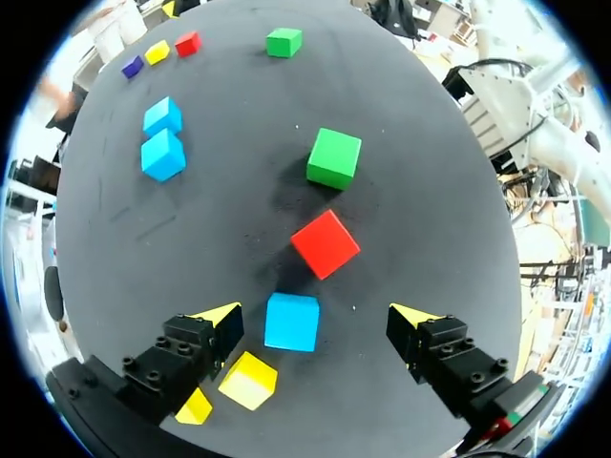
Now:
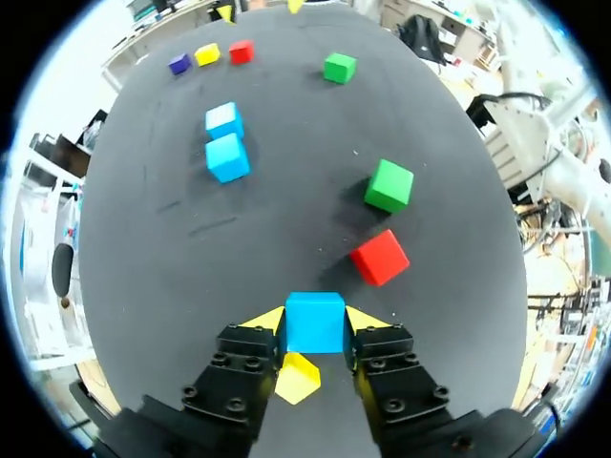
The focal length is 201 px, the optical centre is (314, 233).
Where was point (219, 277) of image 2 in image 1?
[166, 279]
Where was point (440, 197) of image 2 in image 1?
[403, 167]
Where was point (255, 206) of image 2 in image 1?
[192, 201]
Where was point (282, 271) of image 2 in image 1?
[222, 267]
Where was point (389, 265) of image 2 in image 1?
[332, 252]
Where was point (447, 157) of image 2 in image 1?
[410, 122]
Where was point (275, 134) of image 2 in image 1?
[211, 121]
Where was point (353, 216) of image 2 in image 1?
[294, 197]
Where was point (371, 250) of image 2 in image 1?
[308, 235]
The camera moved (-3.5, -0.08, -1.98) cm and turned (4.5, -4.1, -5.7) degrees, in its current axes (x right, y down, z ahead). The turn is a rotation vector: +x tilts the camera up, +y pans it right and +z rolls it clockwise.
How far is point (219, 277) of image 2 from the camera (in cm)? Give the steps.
Same point in image 1: (166, 279)
Lens distortion: too large to triangulate
Depth by eye ≈ 15.6 cm
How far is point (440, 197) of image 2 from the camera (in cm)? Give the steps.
Same point in image 1: (403, 167)
Lens distortion: too large to triangulate
Depth by eye ≈ 17.2 cm
